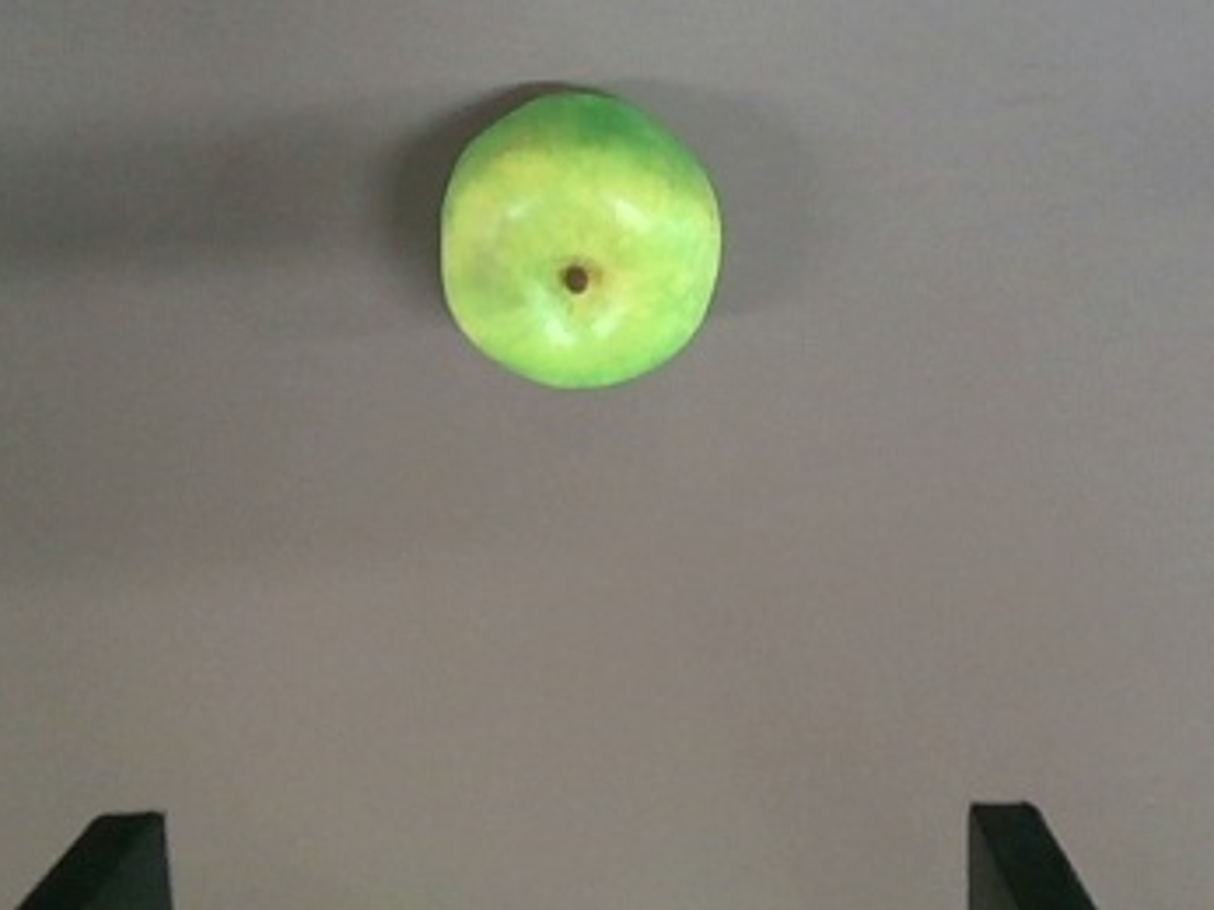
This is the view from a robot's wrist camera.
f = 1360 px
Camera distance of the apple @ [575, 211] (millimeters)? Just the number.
352

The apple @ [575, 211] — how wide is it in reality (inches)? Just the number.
2.9

